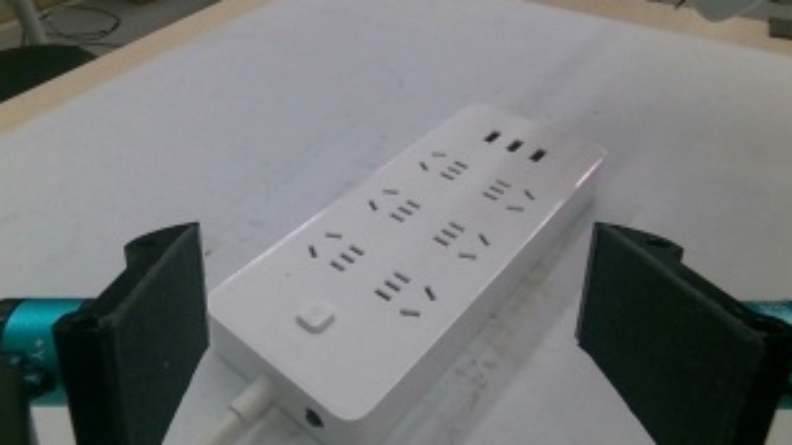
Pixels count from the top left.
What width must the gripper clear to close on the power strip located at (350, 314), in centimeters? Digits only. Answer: 9.1
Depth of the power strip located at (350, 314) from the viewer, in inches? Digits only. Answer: 8.7
